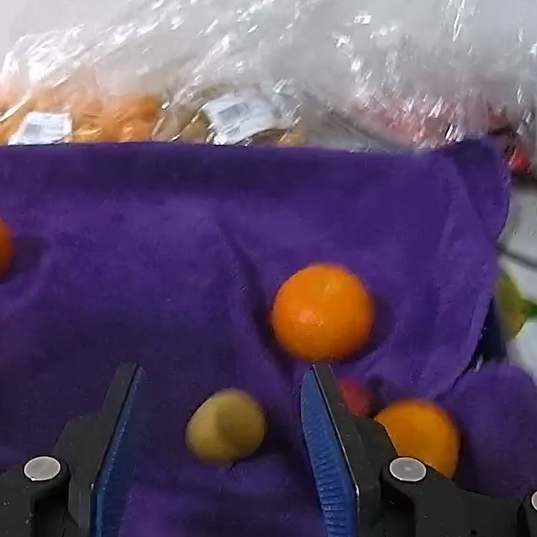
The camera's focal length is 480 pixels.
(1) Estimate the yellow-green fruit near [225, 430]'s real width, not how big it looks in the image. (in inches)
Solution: Probably around 1.1 in.
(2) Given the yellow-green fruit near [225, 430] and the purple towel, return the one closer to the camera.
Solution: The yellow-green fruit, I think.
